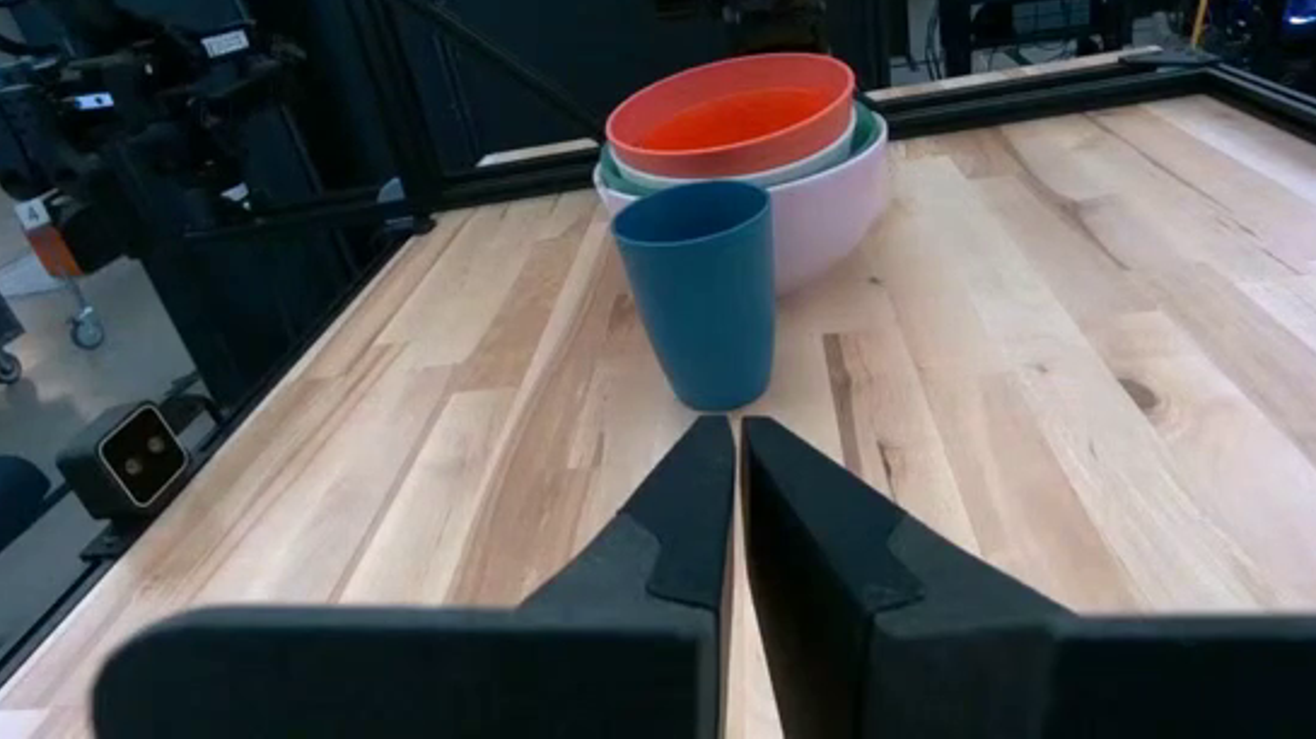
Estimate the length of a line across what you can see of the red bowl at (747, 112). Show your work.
Actual span ~ 14.1 cm
Edge pixels: (610, 134), (851, 100)
Span in pixels = sqrt((851 - 610)**2 + (134 - 100)**2) = 243 px
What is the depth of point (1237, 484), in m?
0.30
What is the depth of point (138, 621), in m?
0.35
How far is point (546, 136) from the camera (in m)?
1.60
